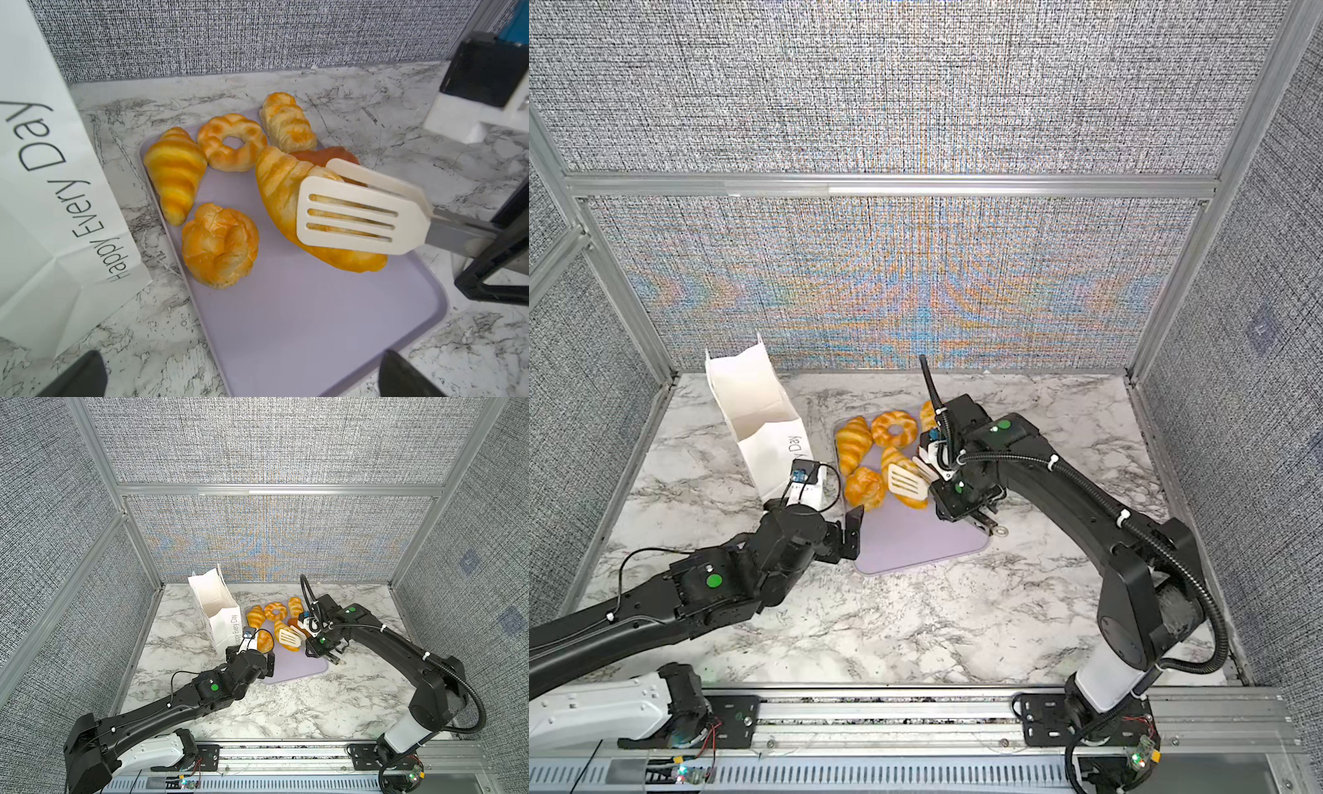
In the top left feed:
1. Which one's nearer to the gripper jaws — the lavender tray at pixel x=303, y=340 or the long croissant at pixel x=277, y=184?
Checking the lavender tray at pixel x=303, y=340 against the long croissant at pixel x=277, y=184, the one nearer my gripper is the long croissant.
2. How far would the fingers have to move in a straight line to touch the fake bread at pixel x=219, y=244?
The fake bread at pixel x=219, y=244 lies roughly 7.8 inches from the fingertips.
